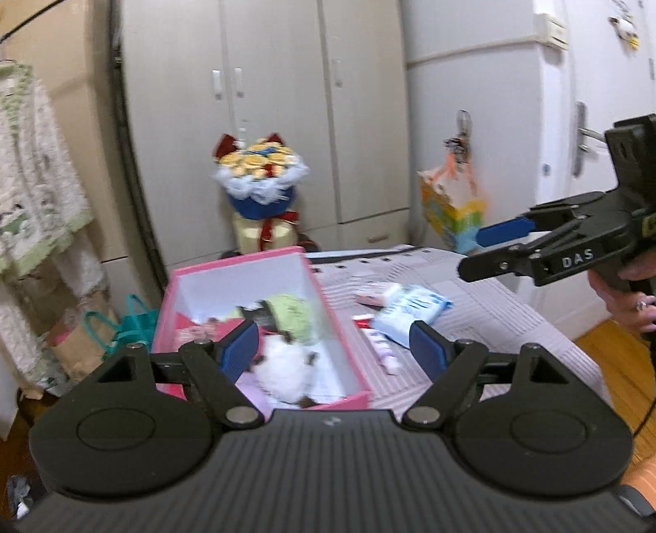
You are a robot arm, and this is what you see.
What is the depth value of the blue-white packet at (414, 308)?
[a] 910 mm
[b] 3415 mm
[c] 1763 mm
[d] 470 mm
[d]
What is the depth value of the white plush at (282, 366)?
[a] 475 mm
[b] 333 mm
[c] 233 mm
[b]
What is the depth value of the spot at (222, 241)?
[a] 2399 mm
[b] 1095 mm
[b]
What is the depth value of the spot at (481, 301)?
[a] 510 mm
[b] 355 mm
[a]
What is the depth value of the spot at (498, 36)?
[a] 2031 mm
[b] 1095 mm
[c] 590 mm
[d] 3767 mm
[c]
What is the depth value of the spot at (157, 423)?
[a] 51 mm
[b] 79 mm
[a]
